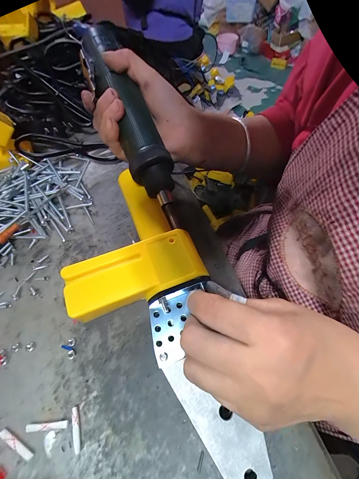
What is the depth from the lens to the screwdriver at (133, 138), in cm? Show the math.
Opposite edges: (86, 26), (180, 228)
Physical span parallel to the image plane ≈ 22.8 cm
Apparent span = √((180 - 86)² + (228 - 26)²) = 223 px
Focal length ≈ 220 px
Depth = focal length · physical span / apparent span = 220 · 22.8 / 223 = 22.5 cm
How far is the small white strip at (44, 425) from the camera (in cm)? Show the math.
Opposite edges: (25, 429), (68, 424)
Physical span parallel to the image plane ≈ 3.3 cm
Apparent span = √((68 - 25)² + (429 - 424)²) = 43 px
Depth = focal length · physical span / apparent span = 220 · 3.3 / 43 = 16.9 cm
